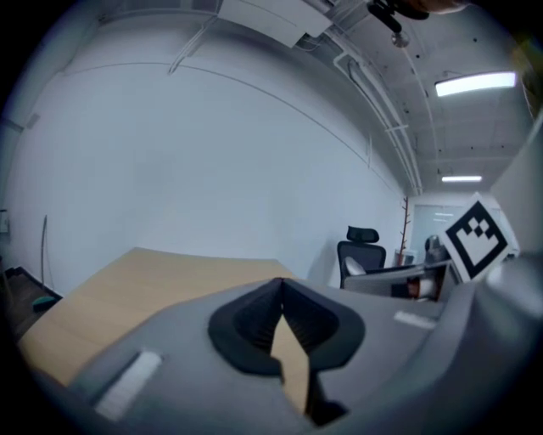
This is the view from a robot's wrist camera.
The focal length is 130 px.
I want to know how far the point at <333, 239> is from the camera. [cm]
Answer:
It's 128.8 centimetres away.
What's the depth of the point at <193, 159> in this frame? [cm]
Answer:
Estimated at 64.8 centimetres.
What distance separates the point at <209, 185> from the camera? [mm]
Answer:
Maybe 711 millimetres.
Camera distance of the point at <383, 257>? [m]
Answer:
0.944 metres or so.
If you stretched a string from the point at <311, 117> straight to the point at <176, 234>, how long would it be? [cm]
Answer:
Around 148.8 centimetres.
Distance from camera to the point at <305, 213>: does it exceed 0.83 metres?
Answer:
Yep.
